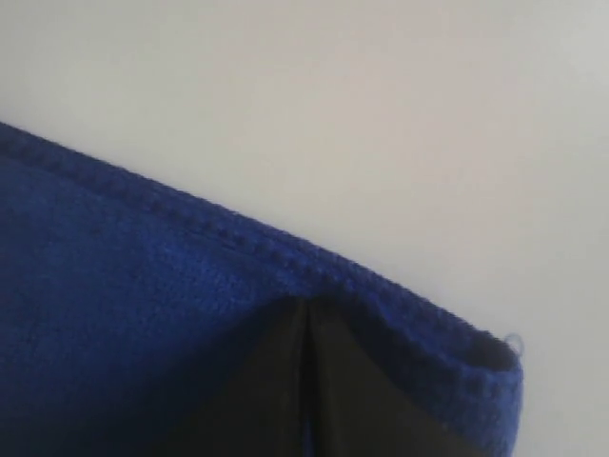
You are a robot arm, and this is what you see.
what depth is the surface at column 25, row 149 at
Around 112mm.
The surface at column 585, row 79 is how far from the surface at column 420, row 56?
Around 41mm.
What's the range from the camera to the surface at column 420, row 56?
Around 119mm.
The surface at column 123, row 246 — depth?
Around 114mm.
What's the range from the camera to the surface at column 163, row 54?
Around 123mm.
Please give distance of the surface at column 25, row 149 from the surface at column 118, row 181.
Around 22mm.
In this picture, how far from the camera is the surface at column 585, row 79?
Around 117mm.
